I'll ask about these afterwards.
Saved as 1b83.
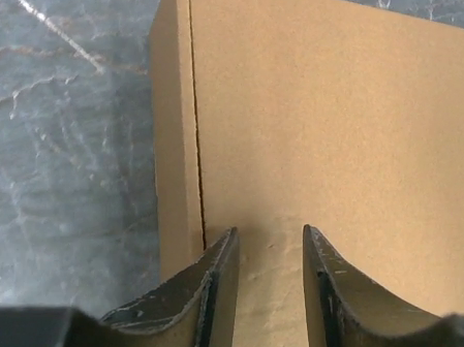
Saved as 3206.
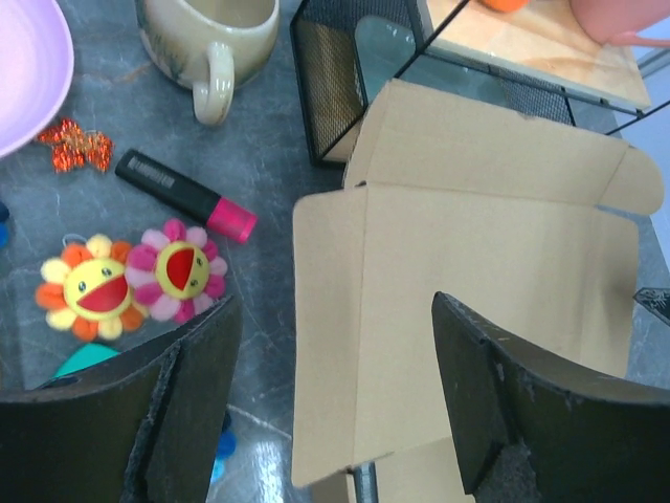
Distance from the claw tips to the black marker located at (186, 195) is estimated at 201 mm.
